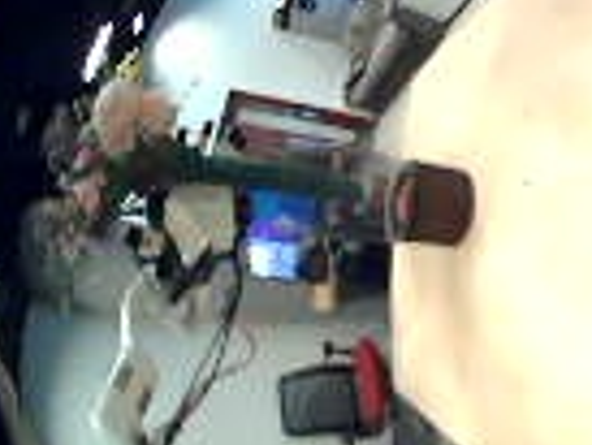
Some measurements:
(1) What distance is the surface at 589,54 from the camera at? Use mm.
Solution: 205mm.
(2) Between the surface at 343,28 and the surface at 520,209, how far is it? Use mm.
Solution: 4797mm.
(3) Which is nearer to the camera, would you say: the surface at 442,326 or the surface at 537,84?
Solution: The surface at 537,84.
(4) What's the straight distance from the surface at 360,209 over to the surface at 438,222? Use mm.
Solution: 102mm.
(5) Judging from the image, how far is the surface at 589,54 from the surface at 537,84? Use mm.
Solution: 81mm.
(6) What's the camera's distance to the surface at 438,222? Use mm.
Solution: 408mm.
